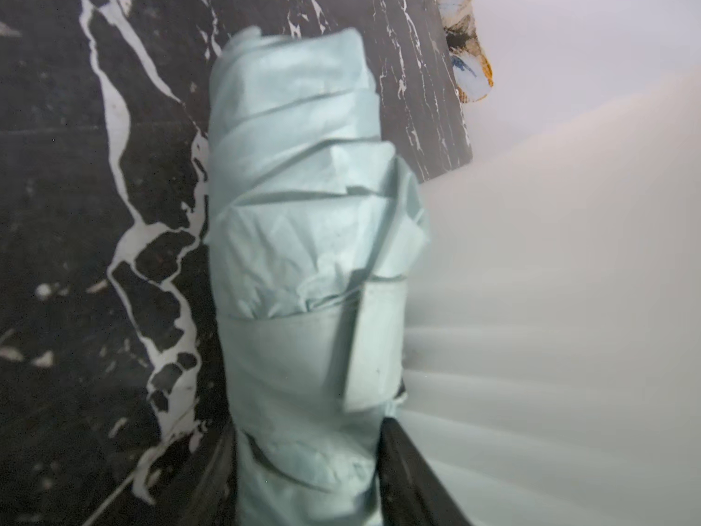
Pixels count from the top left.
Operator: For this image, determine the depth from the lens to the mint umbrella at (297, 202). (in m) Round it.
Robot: About 0.06 meters.
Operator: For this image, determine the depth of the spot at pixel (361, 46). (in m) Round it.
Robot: About 0.07 meters.
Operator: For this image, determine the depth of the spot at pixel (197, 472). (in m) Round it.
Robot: About 0.07 meters.
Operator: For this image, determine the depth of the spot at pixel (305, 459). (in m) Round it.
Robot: About 0.07 meters.
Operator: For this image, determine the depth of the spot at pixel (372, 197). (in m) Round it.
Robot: About 0.07 meters.
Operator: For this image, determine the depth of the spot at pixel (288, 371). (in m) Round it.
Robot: About 0.07 meters.
